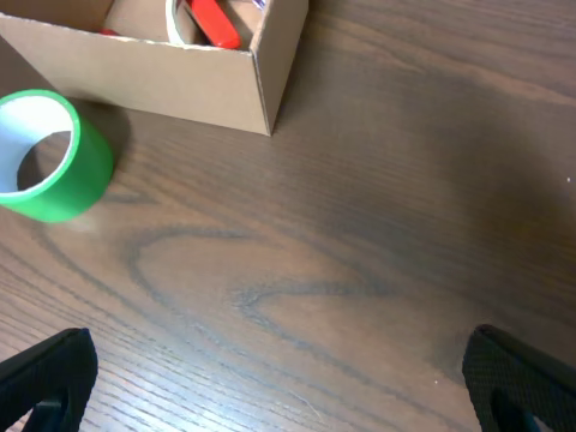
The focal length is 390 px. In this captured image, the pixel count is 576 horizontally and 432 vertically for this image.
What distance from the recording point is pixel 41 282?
28.7 cm

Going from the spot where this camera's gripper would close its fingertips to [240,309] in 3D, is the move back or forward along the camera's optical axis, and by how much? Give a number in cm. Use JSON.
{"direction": "forward", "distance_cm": 17.9}

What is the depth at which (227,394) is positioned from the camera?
0.848 ft

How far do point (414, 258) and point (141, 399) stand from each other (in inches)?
8.36

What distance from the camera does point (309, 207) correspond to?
294mm

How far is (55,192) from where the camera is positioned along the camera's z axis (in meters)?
0.265

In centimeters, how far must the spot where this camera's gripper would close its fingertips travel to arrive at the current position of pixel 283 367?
18.0

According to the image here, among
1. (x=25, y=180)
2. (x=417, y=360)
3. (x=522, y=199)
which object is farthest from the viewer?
(x=25, y=180)

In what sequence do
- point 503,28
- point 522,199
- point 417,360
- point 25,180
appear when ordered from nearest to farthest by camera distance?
point 417,360
point 522,199
point 25,180
point 503,28

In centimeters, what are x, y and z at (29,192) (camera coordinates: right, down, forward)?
(-17.4, -1.6, 25.5)

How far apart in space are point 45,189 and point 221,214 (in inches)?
4.75

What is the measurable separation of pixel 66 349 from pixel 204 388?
196 millimetres

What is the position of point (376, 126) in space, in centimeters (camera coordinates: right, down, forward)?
(7.0, -7.1, 31.1)

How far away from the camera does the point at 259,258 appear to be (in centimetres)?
28.4

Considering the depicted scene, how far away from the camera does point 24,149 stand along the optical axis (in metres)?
0.317

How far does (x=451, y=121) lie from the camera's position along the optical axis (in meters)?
0.309

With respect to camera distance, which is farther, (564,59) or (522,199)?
(564,59)

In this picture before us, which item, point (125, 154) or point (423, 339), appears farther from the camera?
point (125, 154)

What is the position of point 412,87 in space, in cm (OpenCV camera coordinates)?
(10.1, -10.6, 32.0)

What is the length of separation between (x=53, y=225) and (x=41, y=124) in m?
0.083

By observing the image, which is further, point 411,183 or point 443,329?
point 411,183

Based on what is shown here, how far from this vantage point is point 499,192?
0.290 metres

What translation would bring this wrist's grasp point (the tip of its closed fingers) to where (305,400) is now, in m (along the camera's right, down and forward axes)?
(0.014, 0.086, 0.160)

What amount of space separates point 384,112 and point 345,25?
92 millimetres

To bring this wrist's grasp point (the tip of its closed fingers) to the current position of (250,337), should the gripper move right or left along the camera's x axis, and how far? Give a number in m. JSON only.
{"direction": "left", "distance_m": 0.023}

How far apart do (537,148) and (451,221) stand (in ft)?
0.298

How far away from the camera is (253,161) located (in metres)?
0.307
